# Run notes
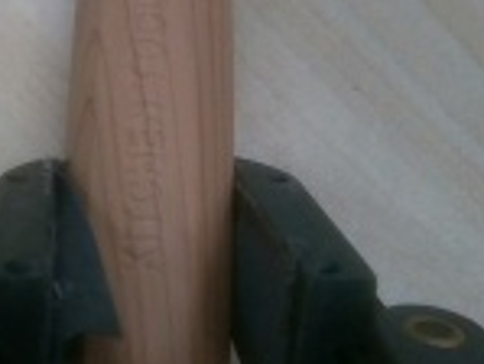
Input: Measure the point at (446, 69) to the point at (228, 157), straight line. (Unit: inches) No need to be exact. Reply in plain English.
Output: Around 2 inches, point to point.
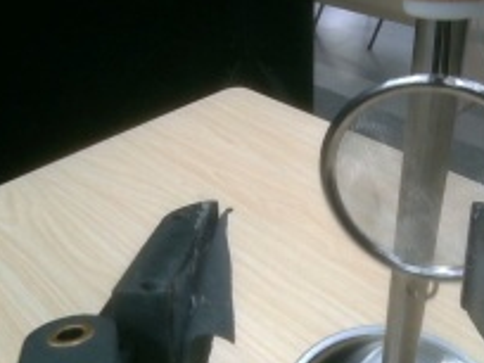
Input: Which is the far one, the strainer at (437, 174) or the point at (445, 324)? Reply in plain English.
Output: That would be the point at (445, 324).
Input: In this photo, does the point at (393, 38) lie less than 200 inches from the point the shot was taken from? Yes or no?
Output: yes
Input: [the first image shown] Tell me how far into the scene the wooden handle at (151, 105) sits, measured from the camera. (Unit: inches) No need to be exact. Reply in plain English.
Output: Roughly 3 inches from the viewpoint.
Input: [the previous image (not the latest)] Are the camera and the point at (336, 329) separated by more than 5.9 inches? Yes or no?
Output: no
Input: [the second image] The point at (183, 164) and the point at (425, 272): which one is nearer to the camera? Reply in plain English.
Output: The point at (425, 272) is closest.
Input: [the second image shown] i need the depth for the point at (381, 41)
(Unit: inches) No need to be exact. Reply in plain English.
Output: Close to 102 inches.
